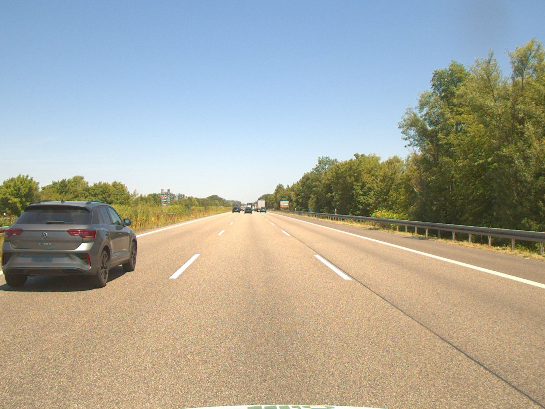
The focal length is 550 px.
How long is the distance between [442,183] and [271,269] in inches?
967

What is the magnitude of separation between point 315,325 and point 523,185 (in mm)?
20156

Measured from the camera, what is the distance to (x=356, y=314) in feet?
26.5

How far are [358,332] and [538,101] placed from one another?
2294 centimetres

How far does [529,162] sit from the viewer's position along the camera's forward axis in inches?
1021

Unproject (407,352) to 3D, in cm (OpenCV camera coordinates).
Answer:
(145, 152, 595)

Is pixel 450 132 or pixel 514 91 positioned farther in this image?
pixel 450 132

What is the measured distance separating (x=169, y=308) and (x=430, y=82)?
32.8 metres

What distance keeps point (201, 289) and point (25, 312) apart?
3220 mm

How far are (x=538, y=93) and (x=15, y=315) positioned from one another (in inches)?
991

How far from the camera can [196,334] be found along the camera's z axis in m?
6.61

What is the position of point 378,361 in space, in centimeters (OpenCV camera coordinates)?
(107, 151, 558)

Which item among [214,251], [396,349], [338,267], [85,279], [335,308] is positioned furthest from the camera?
[214,251]

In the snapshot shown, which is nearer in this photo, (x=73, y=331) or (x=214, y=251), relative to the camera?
(x=73, y=331)

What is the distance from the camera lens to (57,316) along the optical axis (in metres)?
7.65

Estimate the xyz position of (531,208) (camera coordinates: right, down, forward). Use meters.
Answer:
(11.49, 0.19, 24.65)

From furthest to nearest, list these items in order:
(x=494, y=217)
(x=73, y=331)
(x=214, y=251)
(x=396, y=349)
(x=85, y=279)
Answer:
(x=494, y=217) → (x=214, y=251) → (x=85, y=279) → (x=73, y=331) → (x=396, y=349)

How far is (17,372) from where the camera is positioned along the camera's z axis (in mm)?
5075

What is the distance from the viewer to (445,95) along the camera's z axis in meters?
37.5

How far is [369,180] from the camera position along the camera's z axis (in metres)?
66.9

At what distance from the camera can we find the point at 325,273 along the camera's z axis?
42.4ft

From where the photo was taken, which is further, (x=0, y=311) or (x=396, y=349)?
(x=0, y=311)

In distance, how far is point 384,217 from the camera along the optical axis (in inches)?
1799
